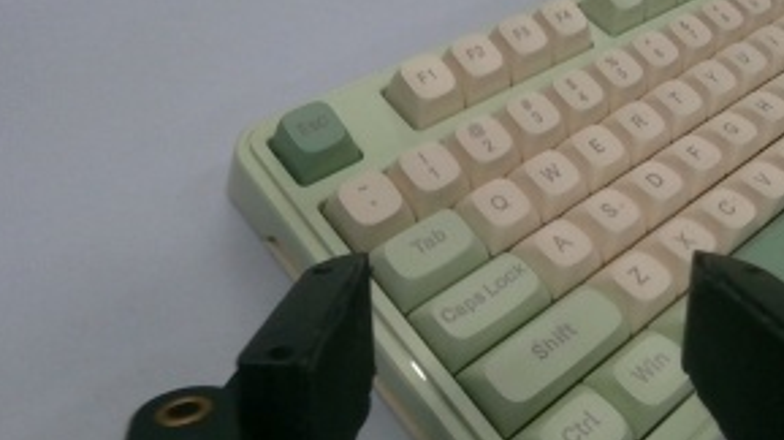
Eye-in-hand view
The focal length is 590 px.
Question: To centre the keyboard at (755, 104) in a zoomed-in view, which direction should the image itself be dragged, right or left?
Answer: left

Question: If a curtain were drawn across the photo starting from the right edge, would the keyboard at (755, 104) be hidden before the centre is?
Answer: yes

